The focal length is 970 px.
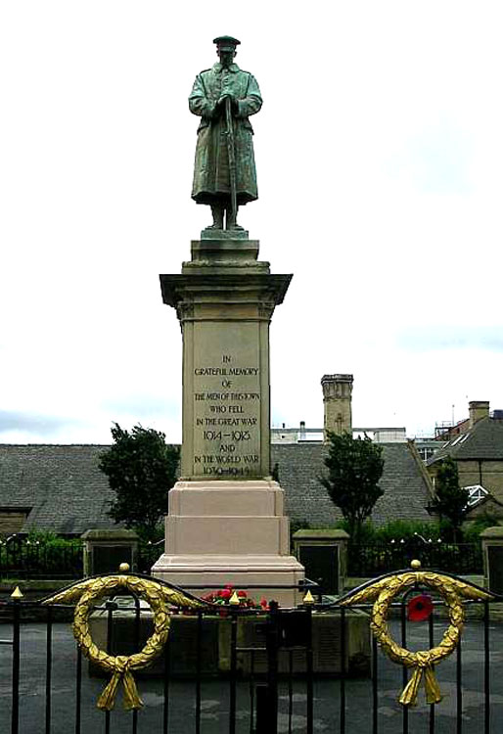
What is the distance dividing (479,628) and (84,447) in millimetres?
41022

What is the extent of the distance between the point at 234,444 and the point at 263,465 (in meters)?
0.49

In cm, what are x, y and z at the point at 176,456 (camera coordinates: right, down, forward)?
(-277, 331, 3572)

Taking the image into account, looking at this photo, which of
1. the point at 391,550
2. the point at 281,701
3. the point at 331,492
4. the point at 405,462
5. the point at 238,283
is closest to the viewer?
the point at 281,701

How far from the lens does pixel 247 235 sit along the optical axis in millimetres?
14008

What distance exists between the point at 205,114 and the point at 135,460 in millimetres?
22456

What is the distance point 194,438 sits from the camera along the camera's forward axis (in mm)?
13211

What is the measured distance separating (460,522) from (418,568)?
94.0 feet

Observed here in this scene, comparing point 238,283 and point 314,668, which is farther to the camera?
point 238,283

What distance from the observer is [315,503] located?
4978cm

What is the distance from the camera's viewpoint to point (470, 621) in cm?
1741

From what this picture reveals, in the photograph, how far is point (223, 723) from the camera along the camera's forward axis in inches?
340

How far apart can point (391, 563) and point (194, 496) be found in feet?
30.5

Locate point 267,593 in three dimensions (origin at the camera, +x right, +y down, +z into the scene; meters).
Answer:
(0.21, 2.89, 12.30)

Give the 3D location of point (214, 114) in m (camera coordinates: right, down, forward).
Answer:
(-0.54, -3.72, 14.23)

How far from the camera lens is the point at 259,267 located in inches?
529

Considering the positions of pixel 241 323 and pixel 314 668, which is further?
pixel 241 323

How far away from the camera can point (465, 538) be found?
2762 centimetres

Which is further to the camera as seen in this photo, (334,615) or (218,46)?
(218,46)

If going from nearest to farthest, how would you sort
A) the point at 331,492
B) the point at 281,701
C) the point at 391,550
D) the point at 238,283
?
the point at 281,701 < the point at 238,283 < the point at 391,550 < the point at 331,492

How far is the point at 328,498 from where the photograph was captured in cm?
5031

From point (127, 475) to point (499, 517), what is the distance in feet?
63.8

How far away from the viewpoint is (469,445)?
188ft
